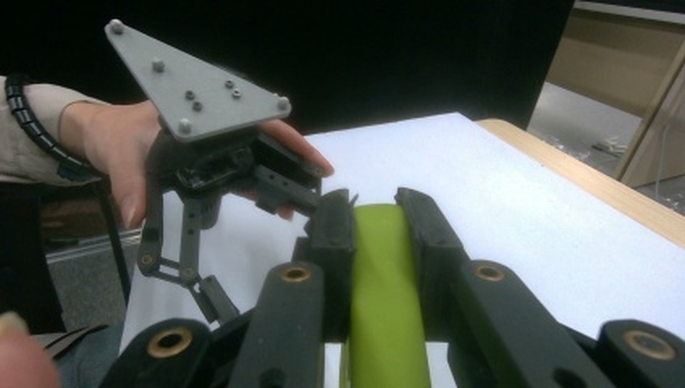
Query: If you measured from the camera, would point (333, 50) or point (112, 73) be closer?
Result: point (112, 73)
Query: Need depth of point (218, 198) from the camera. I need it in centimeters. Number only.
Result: 21.9
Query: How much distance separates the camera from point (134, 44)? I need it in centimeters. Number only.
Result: 16.0
